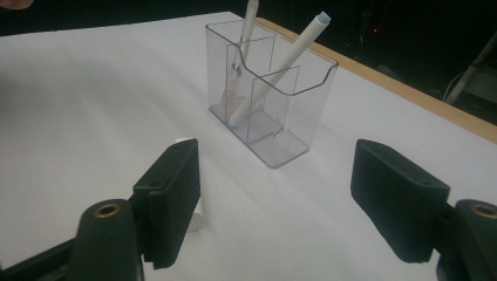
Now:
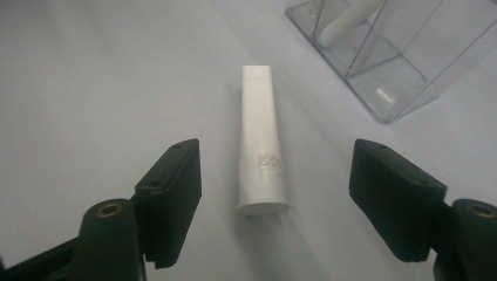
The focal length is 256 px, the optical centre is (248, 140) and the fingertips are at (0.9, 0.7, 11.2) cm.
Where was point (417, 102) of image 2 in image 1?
[294, 153]
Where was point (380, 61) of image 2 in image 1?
[270, 133]
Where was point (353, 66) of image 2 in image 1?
[252, 136]
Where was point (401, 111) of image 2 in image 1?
[284, 160]
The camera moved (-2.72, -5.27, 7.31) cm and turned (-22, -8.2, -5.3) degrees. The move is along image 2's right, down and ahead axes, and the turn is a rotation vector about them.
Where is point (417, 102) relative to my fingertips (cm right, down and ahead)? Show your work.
In image 1: (294, 153)
Lens distortion: small
With the camera's turn undone = (294, 153) rotated by (22, 8.2, 5.3) degrees = (340, 56)
Parallax in x = 340 - 417 = -77 px
Pixels from centre = 340 - 248 = 92 px
Depth = (focal length * move right - pixels from centre * move ahead) / parallax = (256 * (-2.72) - 92 * 7.31) / (-77) = (-696.32 - 672.52) / (-77) = -1368.84 / (-77) = 17.8 cm
Right of the camera: about 11.9 cm
Down from the camera: about -2.7 cm
Offset = (right, down, depth) - fingertips = (11.9, -2.7, 17.8) - (0.9, 0.7, 11.2) = (11.0, -3.4, 6.6) cm
Would the fingertips close on that exact spot? no
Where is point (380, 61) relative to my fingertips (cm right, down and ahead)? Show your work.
In image 1: (270, 133)
Lens distortion: small
With the camera's turn undone = (270, 133) rotated by (22, 8.2, 5.3) degrees = (317, 31)
Parallax in x = 317 - 380 = -63 px
Pixels from centre = 317 - 248 = 69 px
Depth = (focal length * move right - pixels from centre * move ahead) / parallax = (256 * (-2.72) - 69 * 7.31) / (-63) = (-696.32 - 504.39) / (-63) = -1200.71 / (-63) = 19.1 cm
Right of the camera = (x - centre x) * depth / focal length = (380 - 248) * 19.1 / 256 = 9.8 cm
Down from the camera = (y - centre y) * depth / focal length = (61 - 140) * 19.1 / 256 = -5.9 cm
Offset = (right, down, depth) - fingertips = (9.8, -5.9, 19.1) - (0.9, 0.7, 11.2) = (8.9, -6.6, 7.9) cm
Would the fingertips close on that exact spot? no
